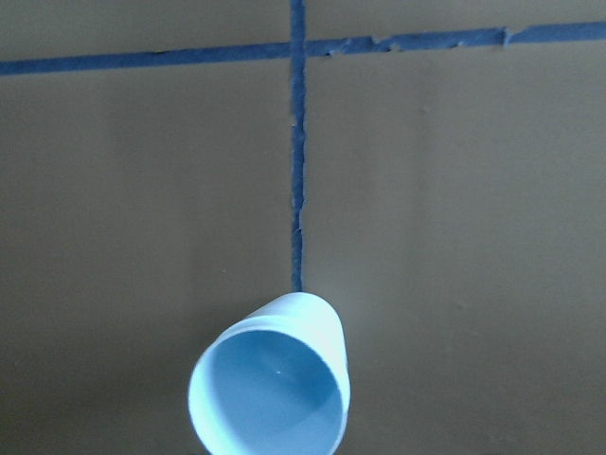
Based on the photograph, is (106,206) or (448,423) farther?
(106,206)

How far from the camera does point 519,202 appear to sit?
0.964 feet

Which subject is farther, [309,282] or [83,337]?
[83,337]

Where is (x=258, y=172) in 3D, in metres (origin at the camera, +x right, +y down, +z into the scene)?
(-0.033, -0.040, 0.321)

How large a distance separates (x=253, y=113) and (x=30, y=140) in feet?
0.60

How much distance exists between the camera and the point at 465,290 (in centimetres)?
30.4

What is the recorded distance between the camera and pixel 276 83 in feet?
1.03

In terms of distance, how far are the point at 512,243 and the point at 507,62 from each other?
120 mm

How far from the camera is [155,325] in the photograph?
1.128 ft

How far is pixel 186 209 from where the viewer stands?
13.07 inches

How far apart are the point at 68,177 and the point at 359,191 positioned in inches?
9.00

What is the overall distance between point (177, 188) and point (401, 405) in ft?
0.76

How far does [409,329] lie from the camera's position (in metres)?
0.31

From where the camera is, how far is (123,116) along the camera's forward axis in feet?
1.10

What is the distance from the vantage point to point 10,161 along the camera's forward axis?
1.159 feet

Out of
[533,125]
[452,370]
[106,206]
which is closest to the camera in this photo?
[533,125]

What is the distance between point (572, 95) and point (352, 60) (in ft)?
0.48

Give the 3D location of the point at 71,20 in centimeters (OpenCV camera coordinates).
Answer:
(-17.9, -15.8, 33.5)

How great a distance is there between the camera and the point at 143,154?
334mm

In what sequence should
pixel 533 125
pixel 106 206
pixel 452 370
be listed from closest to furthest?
pixel 533 125 → pixel 452 370 → pixel 106 206

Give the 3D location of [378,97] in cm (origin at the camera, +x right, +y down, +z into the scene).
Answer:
(5.1, -8.9, 30.3)

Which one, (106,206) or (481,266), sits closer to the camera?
(481,266)

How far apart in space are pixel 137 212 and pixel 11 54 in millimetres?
162
